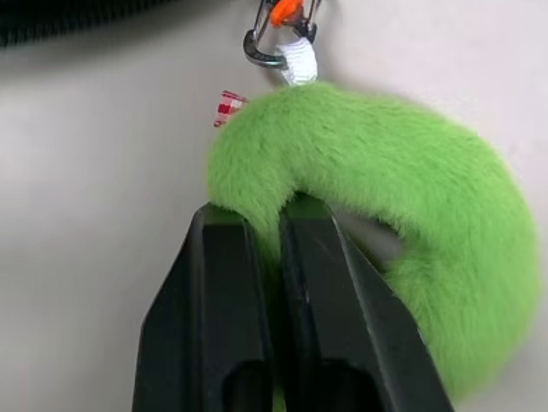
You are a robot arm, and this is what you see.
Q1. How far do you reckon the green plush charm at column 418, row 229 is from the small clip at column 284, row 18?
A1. 4.8 centimetres.

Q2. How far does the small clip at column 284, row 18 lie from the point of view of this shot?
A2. 10.9 centimetres.

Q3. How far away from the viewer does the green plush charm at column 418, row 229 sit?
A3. 9.3 centimetres.

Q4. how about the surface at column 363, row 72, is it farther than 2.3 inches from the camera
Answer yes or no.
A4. Yes.

